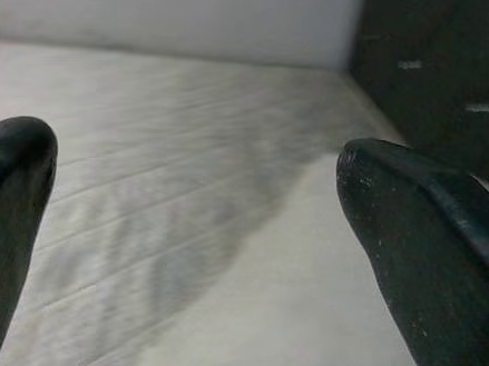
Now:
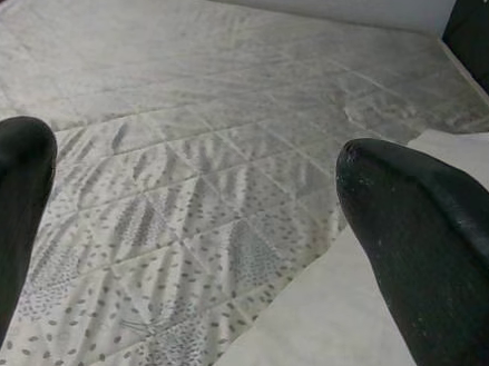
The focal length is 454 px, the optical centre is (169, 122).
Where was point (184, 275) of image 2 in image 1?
[106, 311]
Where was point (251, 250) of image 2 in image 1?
[170, 281]
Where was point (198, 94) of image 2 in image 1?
[122, 141]
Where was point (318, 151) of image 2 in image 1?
[232, 184]
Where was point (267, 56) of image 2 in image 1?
[188, 100]
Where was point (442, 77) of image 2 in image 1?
[344, 106]
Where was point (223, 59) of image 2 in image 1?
[146, 107]
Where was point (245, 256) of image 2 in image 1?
[165, 286]
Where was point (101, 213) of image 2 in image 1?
hidden
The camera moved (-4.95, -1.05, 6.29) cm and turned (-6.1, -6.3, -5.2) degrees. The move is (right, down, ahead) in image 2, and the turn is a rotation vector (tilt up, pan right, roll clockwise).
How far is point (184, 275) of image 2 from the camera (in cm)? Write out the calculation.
In image 1: (106, 311)
Lens distortion: small
Without the rotation = (106, 311) rotated by (6.1, 6.3, 5.2) degrees = (144, 251)
Shift in x = 144 − 184 = -40 px
Pixels from centre = 144 − 169 = -25 px
Depth = (focal length × move right − pixels from centre × move ahead) ÷ shift = (454 × (-4.95) − (-25) × 6.29) ÷ (-40) = (-2247.3 − (-157.25)) ÷ (-40) = -2090.05 ÷ (-40) = 52.3 cm
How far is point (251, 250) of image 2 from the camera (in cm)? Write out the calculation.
In image 1: (170, 281)
Lens distortion: small
Without the rotation = (170, 281) rotated by (6.1, 6.3, 5.2) degrees = (207, 231)
Shift in x = 207 − 251 = -44 px
Pixels from centre = 207 − 169 = 38 px
Depth = (focal length × move right − pixels from centre × move ahead) ÷ shift = (454 × (-4.95) − 38 × 6.29) ÷ (-44) = (-2247.3 − 239.02) ÷ (-44) = -2486.32 ÷ (-44) = 56.5 cm
